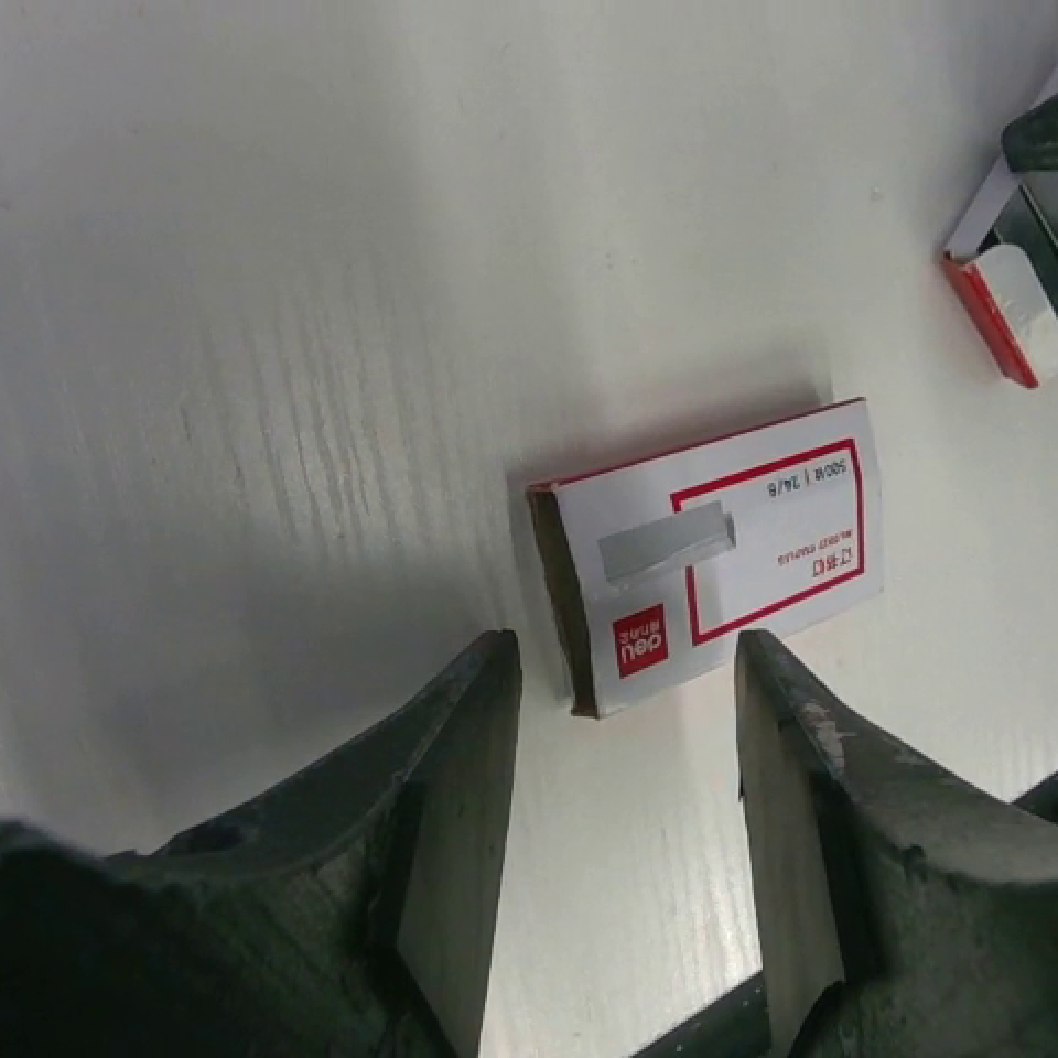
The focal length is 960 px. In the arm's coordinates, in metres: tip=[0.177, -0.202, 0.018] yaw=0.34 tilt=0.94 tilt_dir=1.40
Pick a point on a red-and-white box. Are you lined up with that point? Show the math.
Red-and-white box: at (708, 541)
Spot straight below the gripper: (619, 649)
Gap right in the picture: about 0.016 m
Gap up in the picture: about 0.016 m
Picture right, in the arm's axes = (cos(yaw), sin(yaw)) = (cos(0.34), sin(0.34)) = (0.943, 0.333)
Picture up, in the arm's axes = (-sin(yaw), cos(yaw)) = (-0.333, 0.943)
Move = gap right * picture right + gap up * picture up = 0.016 * (0.943, 0.333) + 0.016 * (-0.333, 0.943) = (0.010, 0.020) m
New position = tip + move = (0.177, -0.202) + (0.010, 0.020) = (0.187, -0.182) m
Length of the move = sqrt(0.010^2 + 0.020^2) = 0.022 m
Lined up (within 0.02 m)? 0.022 >= 0.02, so no
